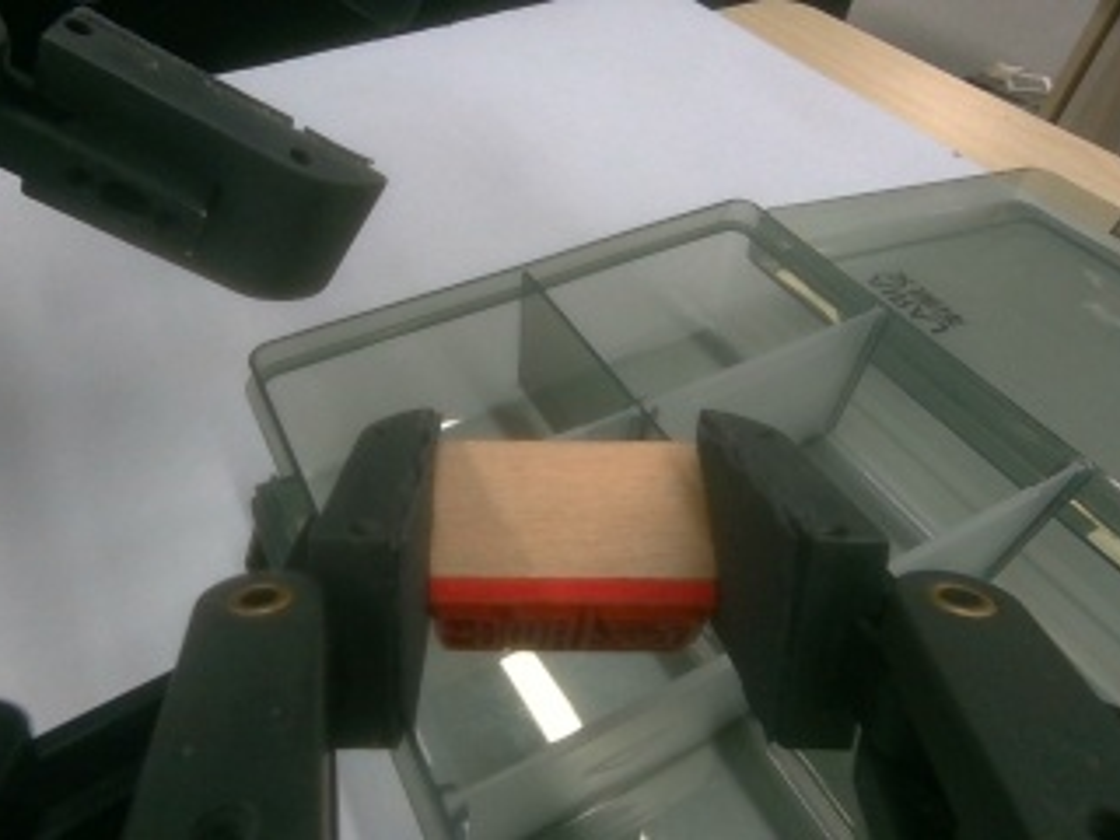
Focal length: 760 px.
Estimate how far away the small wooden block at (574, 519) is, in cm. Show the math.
Physical size ≈ 2.4 cm
Endpoints: (574, 442), (574, 649)
Size in the image = 649 − 442 = 207 px
Distance = focal length × physical size / size in the image = 760 × 2.4 / 207 = 8.8 cm
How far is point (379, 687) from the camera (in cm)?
6.9
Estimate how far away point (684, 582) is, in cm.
8.1
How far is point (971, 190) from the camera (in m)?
0.246
